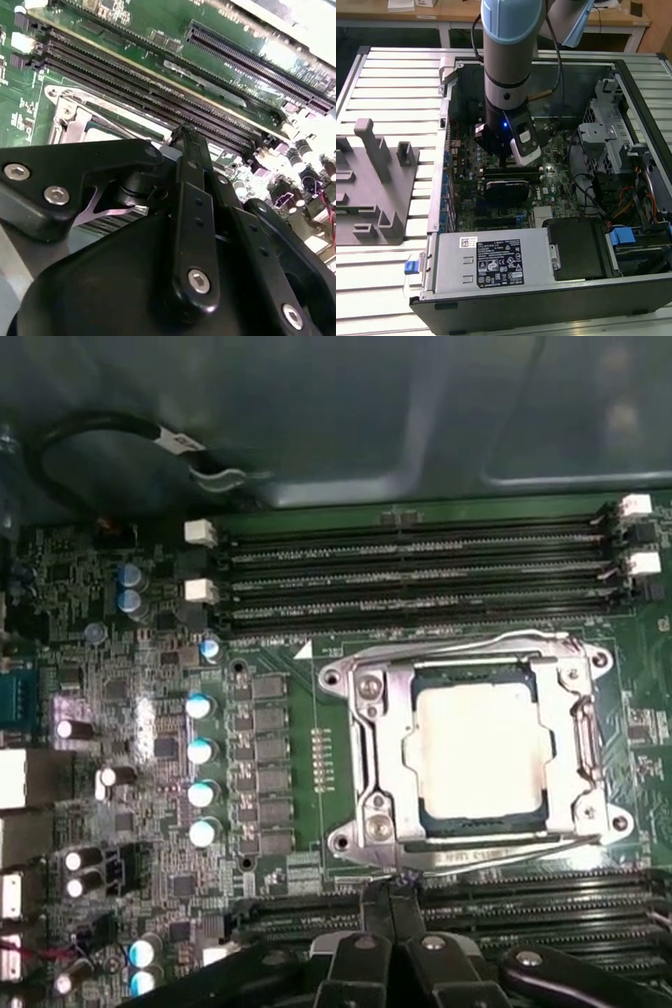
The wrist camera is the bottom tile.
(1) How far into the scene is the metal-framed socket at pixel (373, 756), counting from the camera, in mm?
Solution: 186
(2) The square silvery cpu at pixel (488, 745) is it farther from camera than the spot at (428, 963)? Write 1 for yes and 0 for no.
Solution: 1
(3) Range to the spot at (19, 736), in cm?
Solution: 19.0
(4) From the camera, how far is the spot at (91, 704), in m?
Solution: 0.196
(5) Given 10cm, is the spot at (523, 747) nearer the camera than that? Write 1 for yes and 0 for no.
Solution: 0
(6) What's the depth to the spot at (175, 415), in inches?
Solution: 6.1
